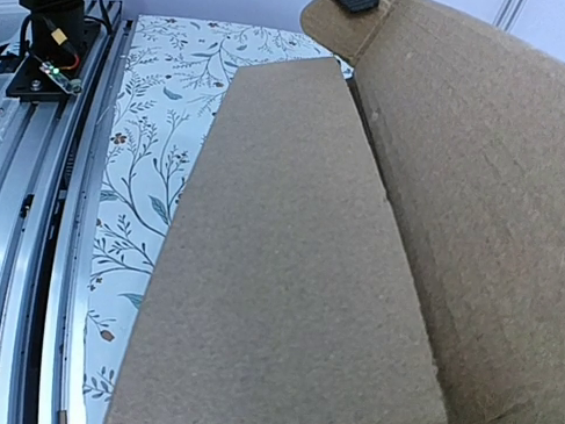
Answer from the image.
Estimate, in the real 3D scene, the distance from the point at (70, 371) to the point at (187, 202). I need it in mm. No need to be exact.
about 163 mm
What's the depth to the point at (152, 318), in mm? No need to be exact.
about 62 mm
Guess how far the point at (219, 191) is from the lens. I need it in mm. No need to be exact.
about 92 mm
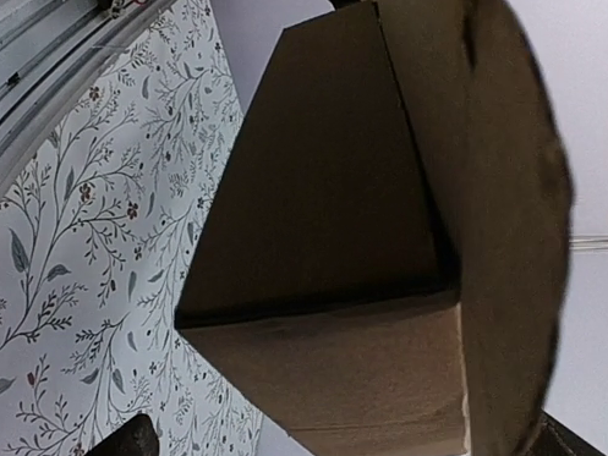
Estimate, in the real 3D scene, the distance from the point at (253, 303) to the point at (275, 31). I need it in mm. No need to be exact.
about 663 mm
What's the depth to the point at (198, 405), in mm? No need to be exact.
about 541 mm
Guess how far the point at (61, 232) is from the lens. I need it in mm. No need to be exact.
about 311 mm
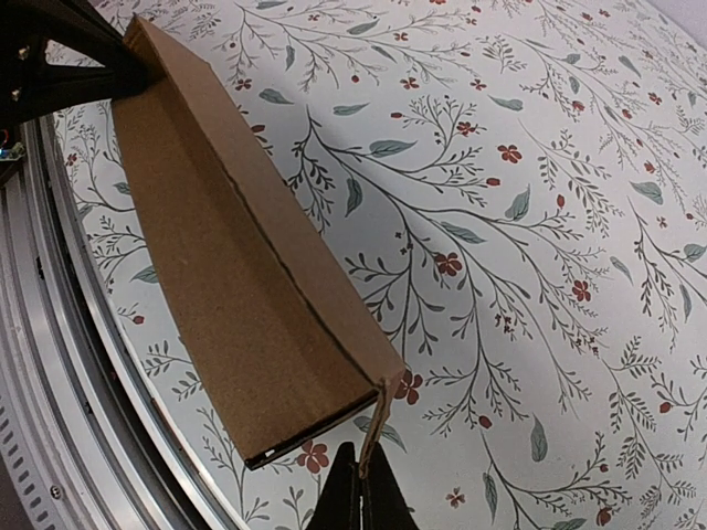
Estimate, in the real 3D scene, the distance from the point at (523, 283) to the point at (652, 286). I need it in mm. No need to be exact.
about 103 mm
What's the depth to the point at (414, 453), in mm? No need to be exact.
about 180 mm
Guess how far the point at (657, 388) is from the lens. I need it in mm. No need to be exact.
about 179 mm
